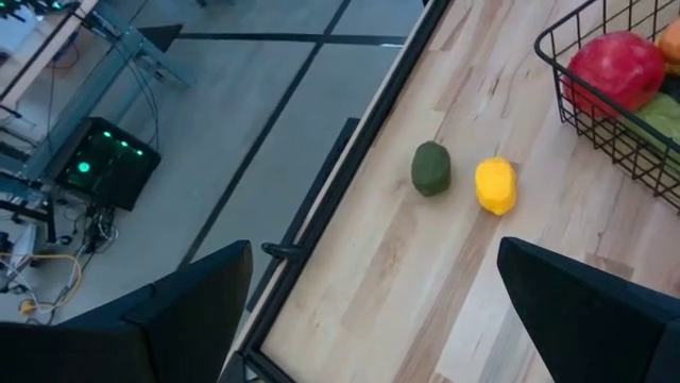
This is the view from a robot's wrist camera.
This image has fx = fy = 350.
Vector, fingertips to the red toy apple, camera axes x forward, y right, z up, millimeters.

(238, 271, 154)

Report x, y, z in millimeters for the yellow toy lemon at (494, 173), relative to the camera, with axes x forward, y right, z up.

(400, 176, 25)

